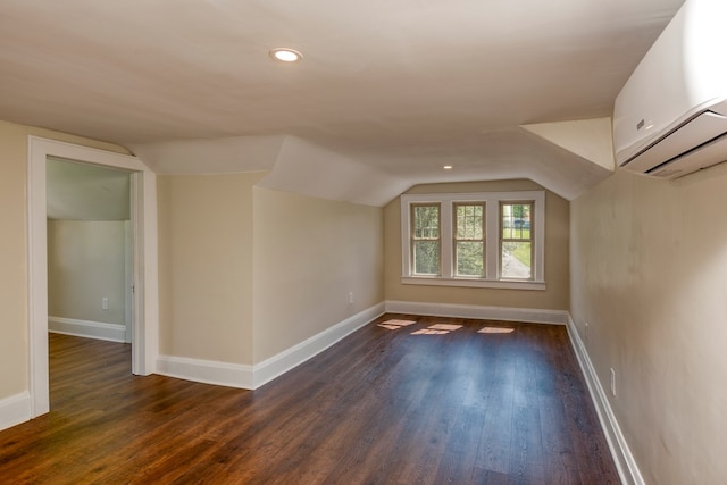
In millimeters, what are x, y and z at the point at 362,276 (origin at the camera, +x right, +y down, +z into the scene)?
(-8, 495, 6070)

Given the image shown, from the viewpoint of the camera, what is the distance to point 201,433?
2.89 m

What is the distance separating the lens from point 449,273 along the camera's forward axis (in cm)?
666

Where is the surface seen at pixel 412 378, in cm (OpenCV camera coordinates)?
(47, 129, 396)

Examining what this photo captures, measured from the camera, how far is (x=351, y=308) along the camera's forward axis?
570 cm

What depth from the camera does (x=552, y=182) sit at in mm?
4996

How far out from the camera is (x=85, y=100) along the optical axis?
2.44 m

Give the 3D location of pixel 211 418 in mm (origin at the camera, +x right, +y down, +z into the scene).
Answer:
(-1135, 1318, 3125)

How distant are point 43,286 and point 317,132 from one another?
2.40 m

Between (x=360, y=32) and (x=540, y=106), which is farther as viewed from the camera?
(x=540, y=106)

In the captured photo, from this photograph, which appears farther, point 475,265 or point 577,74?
point 475,265

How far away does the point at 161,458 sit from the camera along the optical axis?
8.45 feet

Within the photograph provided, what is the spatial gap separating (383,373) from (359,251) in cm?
219

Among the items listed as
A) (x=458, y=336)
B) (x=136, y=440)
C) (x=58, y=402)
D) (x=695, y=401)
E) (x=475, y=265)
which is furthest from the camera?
(x=475, y=265)

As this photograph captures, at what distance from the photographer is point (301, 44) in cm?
168

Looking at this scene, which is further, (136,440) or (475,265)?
(475,265)

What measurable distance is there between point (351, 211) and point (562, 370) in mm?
3148

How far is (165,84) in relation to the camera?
2.15 meters

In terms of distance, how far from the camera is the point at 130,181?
4312 millimetres

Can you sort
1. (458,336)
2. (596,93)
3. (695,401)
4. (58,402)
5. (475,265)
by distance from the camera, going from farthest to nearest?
1. (475,265)
2. (458,336)
3. (58,402)
4. (596,93)
5. (695,401)

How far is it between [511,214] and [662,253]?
4681 mm

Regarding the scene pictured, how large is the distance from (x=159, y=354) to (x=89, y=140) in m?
2.07

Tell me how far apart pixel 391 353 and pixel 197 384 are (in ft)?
6.73
